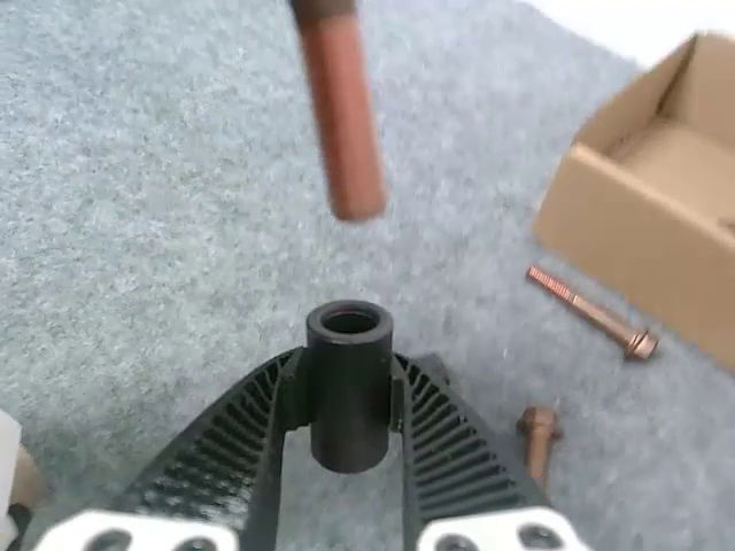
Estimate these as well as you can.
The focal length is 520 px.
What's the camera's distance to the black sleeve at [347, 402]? It's roughly 0.117 m from the lens.
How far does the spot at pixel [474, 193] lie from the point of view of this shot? Roughly 0.336 m.
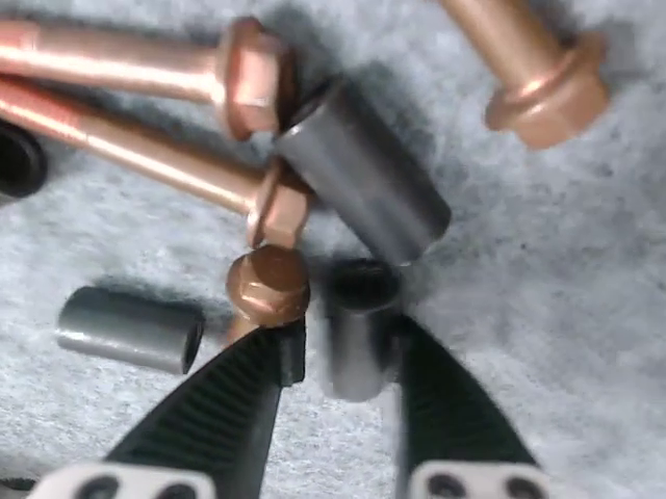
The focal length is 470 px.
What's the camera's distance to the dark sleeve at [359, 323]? It's roughly 0.105 m from the lens.
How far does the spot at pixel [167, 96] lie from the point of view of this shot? Roughly 0.085 m.
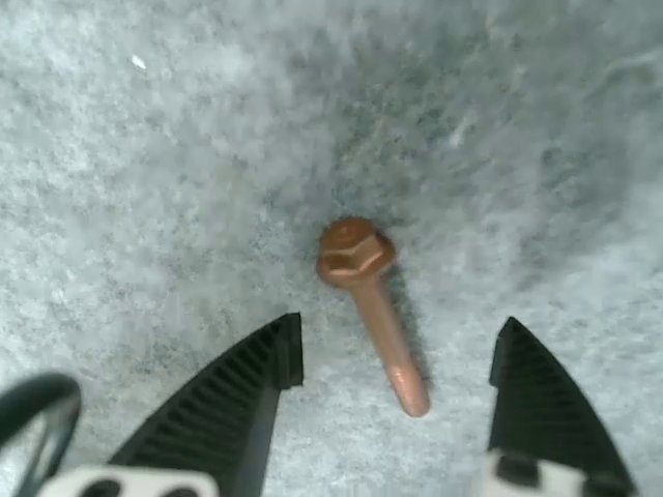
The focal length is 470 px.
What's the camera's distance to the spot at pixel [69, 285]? It's roughly 0.149 m from the lens.
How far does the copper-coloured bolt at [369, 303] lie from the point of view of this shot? Roughly 0.129 m.
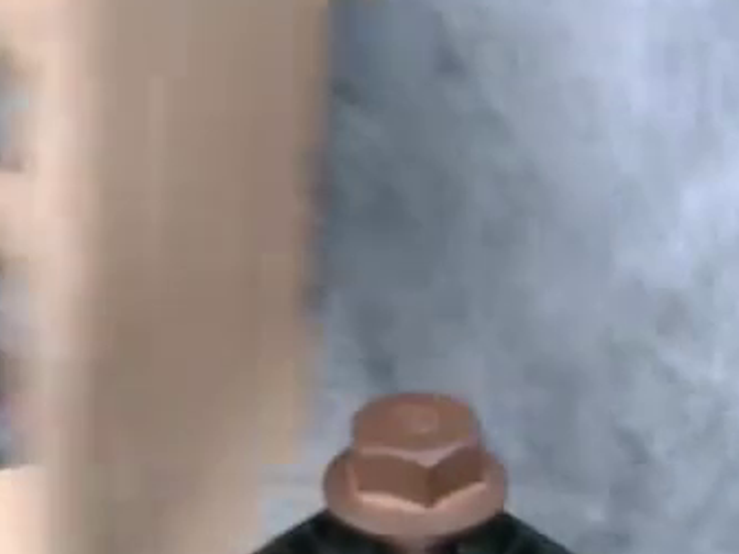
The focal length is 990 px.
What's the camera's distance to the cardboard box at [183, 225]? It's roughly 0.123 m from the lens.
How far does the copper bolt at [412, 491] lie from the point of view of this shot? Roughly 0.110 m.
